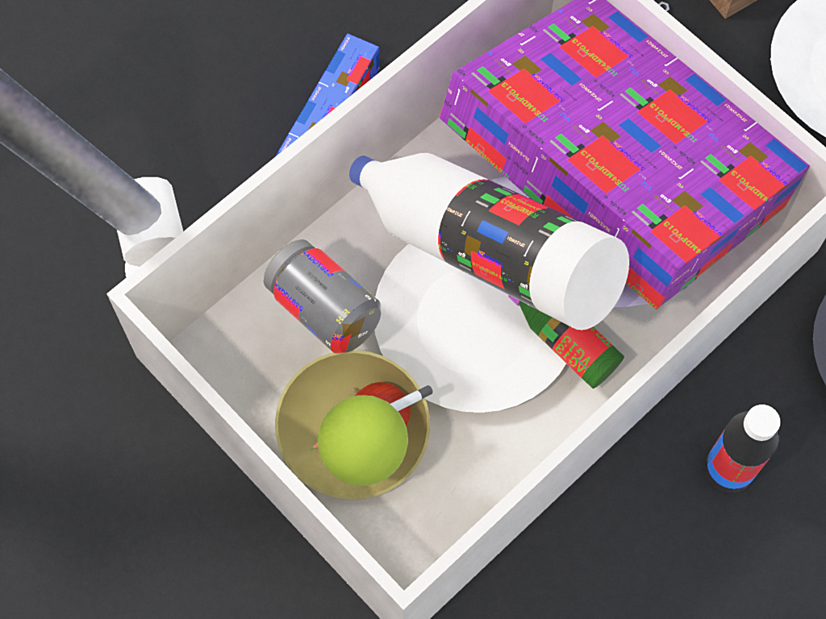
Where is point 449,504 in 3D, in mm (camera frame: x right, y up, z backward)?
(36, -192, -1514)

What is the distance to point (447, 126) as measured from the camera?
1.671m

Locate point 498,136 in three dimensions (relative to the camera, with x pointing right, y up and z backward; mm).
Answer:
(83, 166, -1475)

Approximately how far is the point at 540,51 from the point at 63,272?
545mm

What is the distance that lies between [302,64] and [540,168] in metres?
0.375

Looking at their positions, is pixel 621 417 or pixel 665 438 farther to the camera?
pixel 665 438

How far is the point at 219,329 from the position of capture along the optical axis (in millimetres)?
1582

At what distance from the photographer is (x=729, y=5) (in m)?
1.703

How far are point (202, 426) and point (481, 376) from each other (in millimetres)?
285

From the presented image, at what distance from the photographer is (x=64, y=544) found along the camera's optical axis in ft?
4.921

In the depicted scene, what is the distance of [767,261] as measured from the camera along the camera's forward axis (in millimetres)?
1430

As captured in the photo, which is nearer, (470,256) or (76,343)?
(470,256)

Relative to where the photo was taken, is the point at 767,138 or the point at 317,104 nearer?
the point at 767,138

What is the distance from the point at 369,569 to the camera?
1321mm

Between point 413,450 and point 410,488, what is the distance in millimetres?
40

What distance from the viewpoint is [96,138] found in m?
1.667

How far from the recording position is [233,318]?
1586 mm
